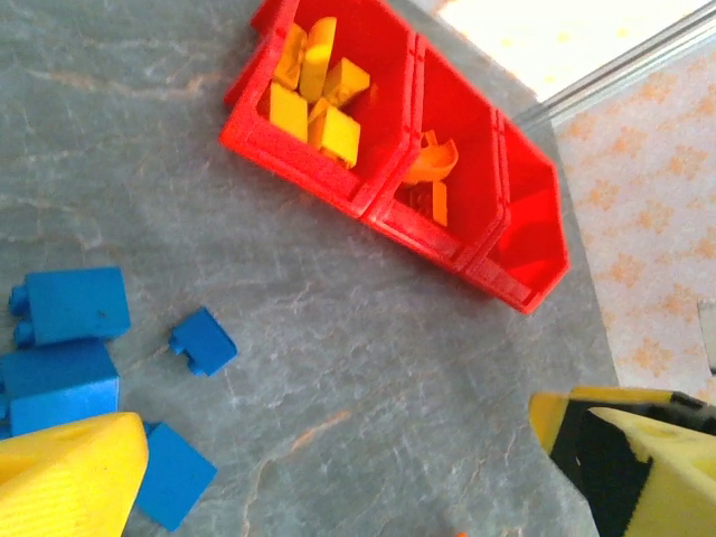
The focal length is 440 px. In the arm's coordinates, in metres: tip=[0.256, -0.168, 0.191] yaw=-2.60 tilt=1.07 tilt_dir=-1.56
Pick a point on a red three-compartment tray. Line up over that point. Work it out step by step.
Red three-compartment tray: pixel (416, 88)
Spot straight below the gripper: (115, 447)
Error right in the image ≈ 0.152 m
Error up in the image ≈ 0.272 m
Image right, in the arm's axes = (cos(yaw), sin(yaw)) = (cos(-2.60), sin(-2.60)) = (-0.857, -0.516)
Image up, in the arm's axes = (-sin(yaw), cos(yaw)) = (0.516, -0.857)
Move = error right * image right + error up * image up = 0.152 * (-0.857, -0.516) + 0.272 * (0.516, -0.857) = (0.010, -0.312) m
New position = tip + move = (0.256, -0.168) + (0.010, -0.312) = (0.266, -0.480) m
Distance to move = sqrt(0.010^2 + (-0.312)^2) = 0.312 m
Lined up to begin with (within 0.02 m)? 0.312 >= 0.02, so no
